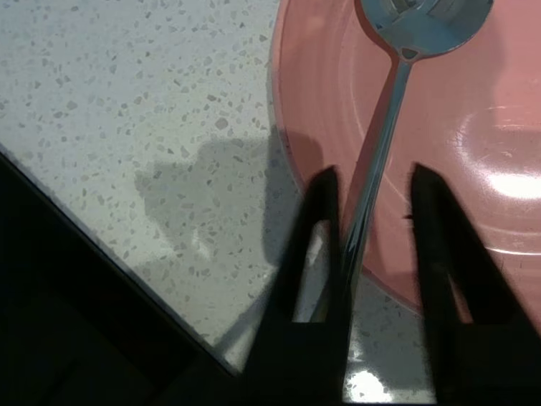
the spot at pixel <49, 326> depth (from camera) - 8.8 in
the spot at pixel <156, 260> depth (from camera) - 8.8 in
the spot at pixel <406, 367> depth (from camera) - 7.8 in
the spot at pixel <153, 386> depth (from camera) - 8.4 in
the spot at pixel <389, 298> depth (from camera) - 7.7 in
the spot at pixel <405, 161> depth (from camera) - 7.5 in
